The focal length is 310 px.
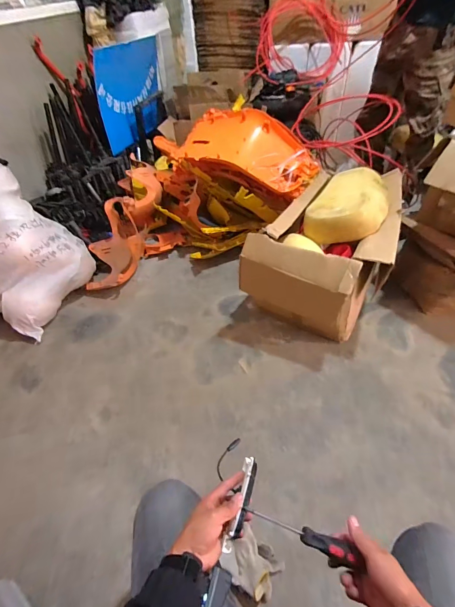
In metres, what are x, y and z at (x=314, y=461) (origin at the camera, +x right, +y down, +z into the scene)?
(0.271, 0.489, 0.972)

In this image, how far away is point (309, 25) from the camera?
2201 mm

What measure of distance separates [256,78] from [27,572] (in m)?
2.749

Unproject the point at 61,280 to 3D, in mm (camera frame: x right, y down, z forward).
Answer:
(-723, -101, 1365)

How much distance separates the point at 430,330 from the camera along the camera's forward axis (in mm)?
1300

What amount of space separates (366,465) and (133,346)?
939 millimetres

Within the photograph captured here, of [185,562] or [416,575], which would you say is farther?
[416,575]

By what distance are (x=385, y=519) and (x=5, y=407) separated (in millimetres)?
1289

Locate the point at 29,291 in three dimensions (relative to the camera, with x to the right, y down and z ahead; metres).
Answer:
(-0.808, -0.047, 1.279)

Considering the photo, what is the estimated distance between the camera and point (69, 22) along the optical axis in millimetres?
1664

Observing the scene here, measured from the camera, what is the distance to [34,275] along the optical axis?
1269 mm

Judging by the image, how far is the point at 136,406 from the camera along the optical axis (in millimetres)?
1113

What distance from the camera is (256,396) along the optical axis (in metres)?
1.132

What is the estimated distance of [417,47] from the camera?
58.70 inches

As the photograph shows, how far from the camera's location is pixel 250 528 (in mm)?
849

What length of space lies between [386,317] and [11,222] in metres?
1.547

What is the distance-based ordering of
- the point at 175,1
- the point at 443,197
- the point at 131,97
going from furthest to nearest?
the point at 175,1 → the point at 131,97 → the point at 443,197

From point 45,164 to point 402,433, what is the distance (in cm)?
198.7

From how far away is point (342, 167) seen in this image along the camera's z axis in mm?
1575

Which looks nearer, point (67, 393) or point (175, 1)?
point (67, 393)

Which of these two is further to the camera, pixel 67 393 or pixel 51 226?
pixel 51 226

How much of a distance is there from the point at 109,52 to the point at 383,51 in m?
1.386

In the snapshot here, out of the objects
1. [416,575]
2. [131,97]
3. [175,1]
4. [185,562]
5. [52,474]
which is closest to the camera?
[185,562]
